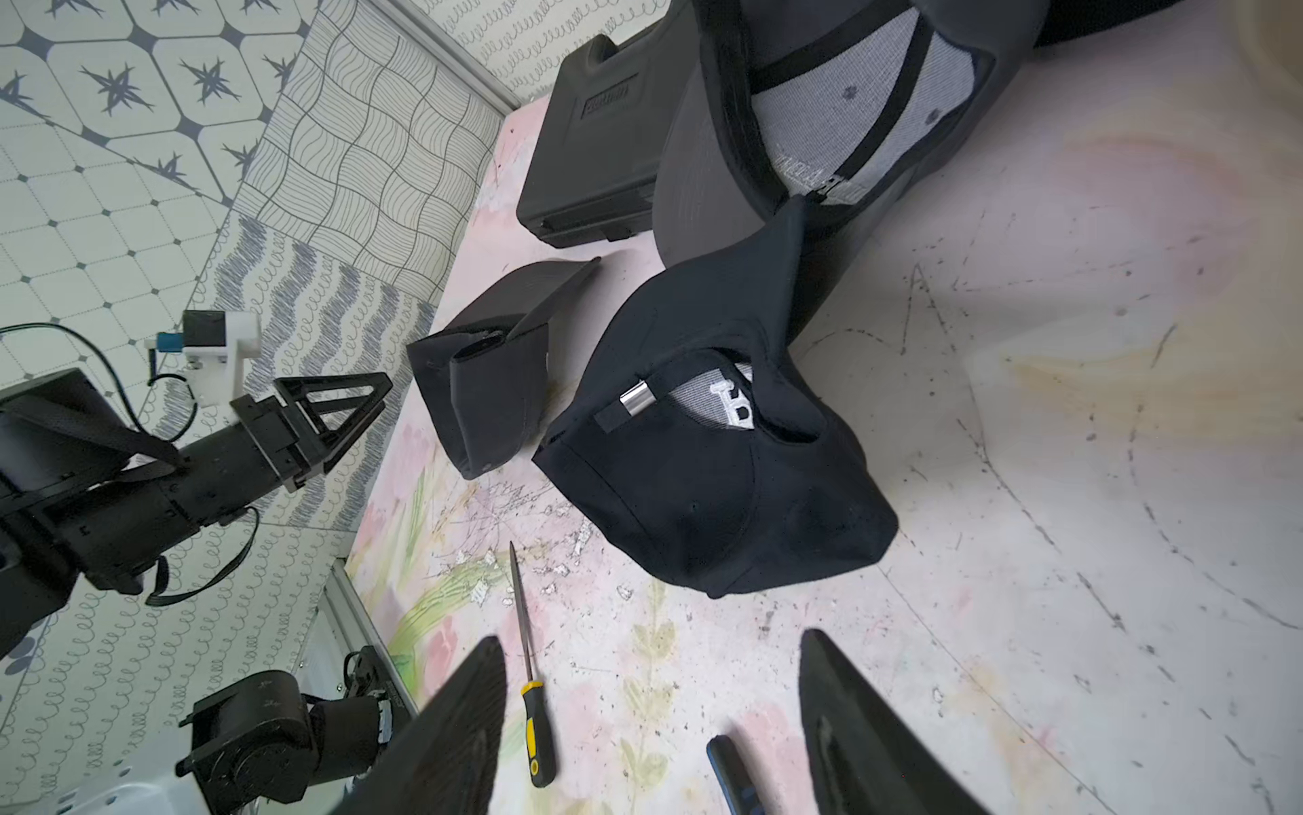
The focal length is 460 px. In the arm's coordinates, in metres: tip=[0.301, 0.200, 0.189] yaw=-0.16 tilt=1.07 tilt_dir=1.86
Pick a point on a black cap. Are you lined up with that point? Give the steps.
Black cap: at (711, 478)
Where the gripper would land, going straight down: (876, 645)
Gap right in the picture ~ -0.078 m
Gap up in the picture ~ 0.088 m
Picture right, in the arm's axes = (cos(yaw), sin(yaw)) = (cos(-0.16), sin(-0.16)) = (0.987, -0.159)
Picture up, in the arm's axes = (-sin(yaw), cos(yaw)) = (0.159, 0.987)
Move = gap right * picture right + gap up * picture up = -0.078 * (0.987, -0.159) + 0.088 * (0.159, 0.987) = (-0.063, 0.099) m
New position = tip + move = (0.301, 0.200) + (-0.063, 0.099) = (0.238, 0.299) m
Length of the move = sqrt((-0.063)**2 + 0.099**2) = 0.117 m
Lined up (within 0.02 m)? 0.117 >= 0.02, so no
